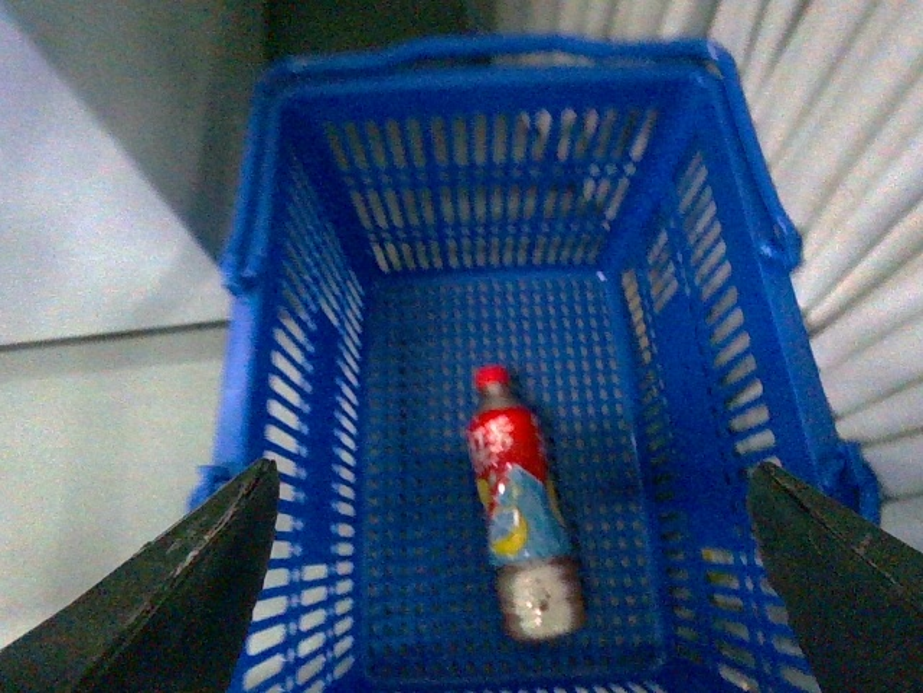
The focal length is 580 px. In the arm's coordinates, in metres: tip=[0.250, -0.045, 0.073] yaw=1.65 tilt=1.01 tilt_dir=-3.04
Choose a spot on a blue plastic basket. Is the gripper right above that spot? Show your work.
Blue plastic basket: pixel (692, 332)
Spot straight below the gripper: (483, 618)
Gap right in the picture ≈ 0.152 m
Gap up in the picture ≈ 0.183 m
Picture right, in the arm's axes = (cos(yaw), sin(yaw)) = (cos(1.65), sin(1.65)) = (-0.079, 0.997)
Picture up, in the arm's axes = (-sin(yaw), cos(yaw)) = (-0.997, -0.079)
Move = gap right × picture right + gap up × picture up = 0.152 × (-0.079, 0.997) + 0.183 × (-0.997, -0.079) = (-0.194, 0.137) m
Target = tip + move = (0.250, -0.045) + (-0.194, 0.137) = (0.056, 0.092) m
Distance to move = √((-0.194)² + 0.137²) = 0.237 m
Lined up (within 0.02 m)? 0.237 ≥ 0.02, so no
